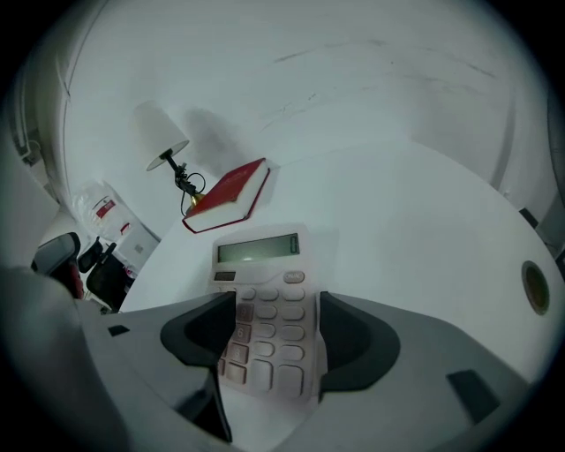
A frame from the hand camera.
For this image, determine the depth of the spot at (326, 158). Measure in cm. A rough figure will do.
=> approx. 35cm
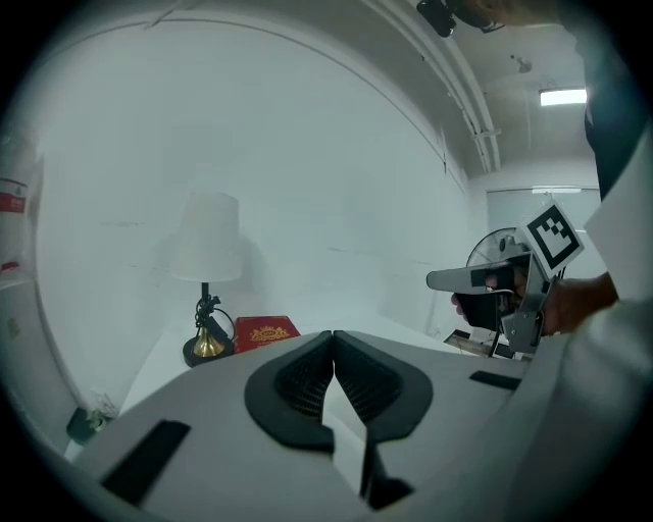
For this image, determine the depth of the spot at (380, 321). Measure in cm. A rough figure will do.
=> approx. 67cm
